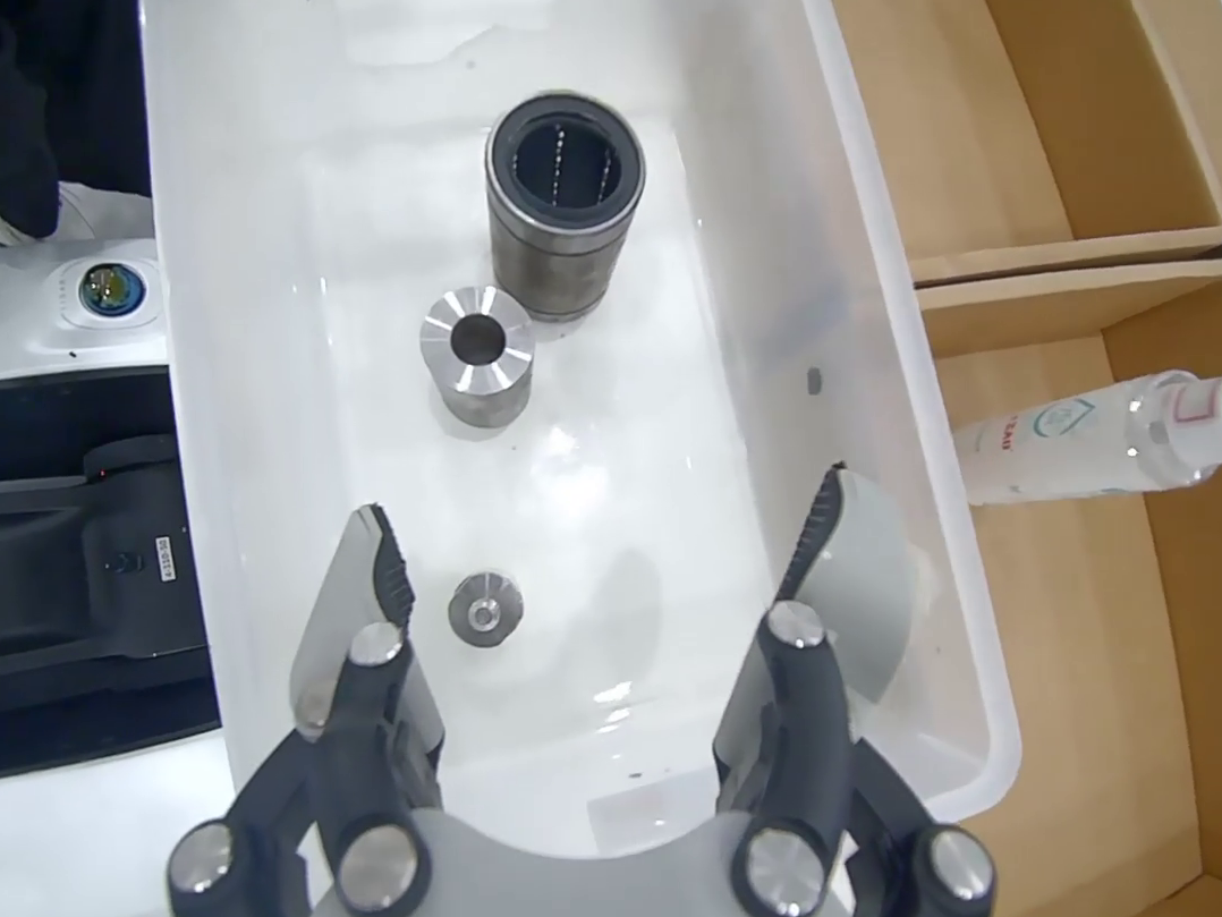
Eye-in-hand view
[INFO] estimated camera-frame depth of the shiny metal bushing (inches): 7.5
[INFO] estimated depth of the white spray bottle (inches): 6.6
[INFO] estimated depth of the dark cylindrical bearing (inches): 6.6
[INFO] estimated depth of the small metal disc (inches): 6.9
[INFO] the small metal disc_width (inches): 1.0
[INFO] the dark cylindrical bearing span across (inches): 1.9
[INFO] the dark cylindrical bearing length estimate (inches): 3.1
